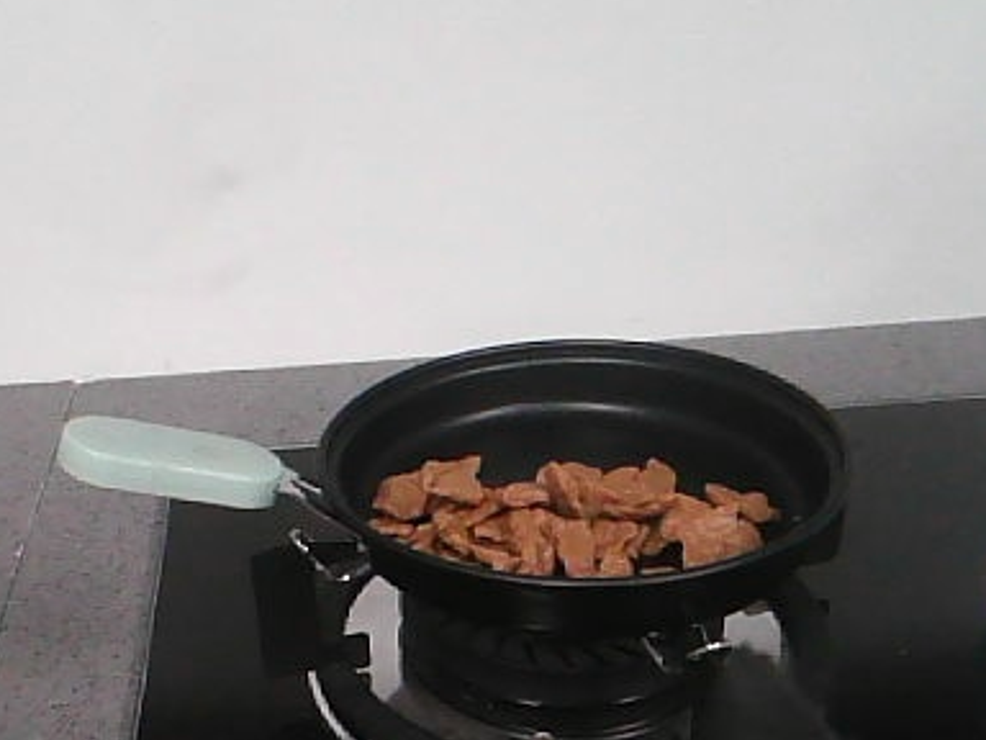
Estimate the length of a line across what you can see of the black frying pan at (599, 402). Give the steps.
Actual size ~ 20.4 cm
Opposite edges: (132, 488), (843, 488)
Size in the image = 843 - 132 = 711 px
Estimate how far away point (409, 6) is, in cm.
59.7
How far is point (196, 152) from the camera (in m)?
0.63
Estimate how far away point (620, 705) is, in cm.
39.1
